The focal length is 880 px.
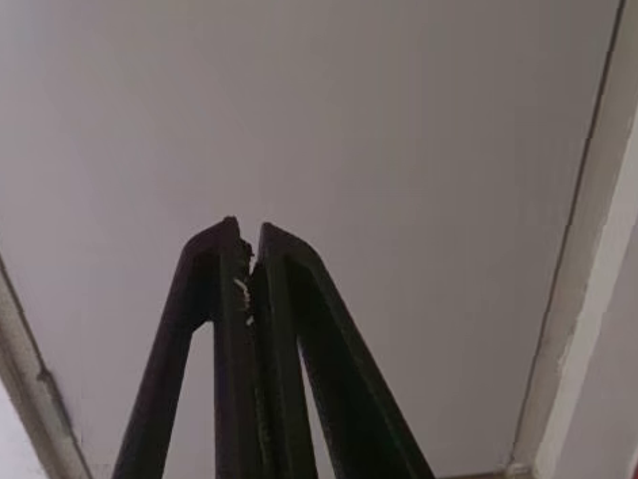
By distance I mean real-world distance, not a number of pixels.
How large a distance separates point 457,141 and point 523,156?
0.203 feet

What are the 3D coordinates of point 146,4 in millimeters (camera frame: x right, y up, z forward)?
(-121, 164, 610)

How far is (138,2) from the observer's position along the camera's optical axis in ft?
1.994

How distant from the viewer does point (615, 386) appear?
0.951m

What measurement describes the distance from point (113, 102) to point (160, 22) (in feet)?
0.249

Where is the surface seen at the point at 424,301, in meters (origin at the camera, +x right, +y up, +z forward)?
(0.097, -0.059, 0.868)

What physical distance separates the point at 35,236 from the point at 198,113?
0.188m

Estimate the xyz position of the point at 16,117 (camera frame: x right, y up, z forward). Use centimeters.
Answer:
(-23.2, 9.5, 65.3)

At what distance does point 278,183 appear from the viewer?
29.11 inches

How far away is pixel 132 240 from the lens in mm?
757

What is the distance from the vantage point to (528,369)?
970mm

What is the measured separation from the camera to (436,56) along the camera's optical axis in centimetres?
68.1

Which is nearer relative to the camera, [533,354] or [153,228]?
[153,228]

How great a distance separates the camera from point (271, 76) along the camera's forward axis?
0.668 m

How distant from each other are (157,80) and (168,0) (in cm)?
6.5

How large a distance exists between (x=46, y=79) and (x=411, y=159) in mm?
299

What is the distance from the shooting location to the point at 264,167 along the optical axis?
0.724 meters

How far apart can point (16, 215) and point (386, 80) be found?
320 millimetres

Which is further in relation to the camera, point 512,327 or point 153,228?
point 512,327

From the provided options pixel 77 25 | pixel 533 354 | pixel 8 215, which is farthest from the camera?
pixel 533 354

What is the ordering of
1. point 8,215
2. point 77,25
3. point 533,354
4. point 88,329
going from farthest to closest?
1. point 533,354
2. point 88,329
3. point 8,215
4. point 77,25

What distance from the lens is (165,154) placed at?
0.698 metres

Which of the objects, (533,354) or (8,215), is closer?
(8,215)
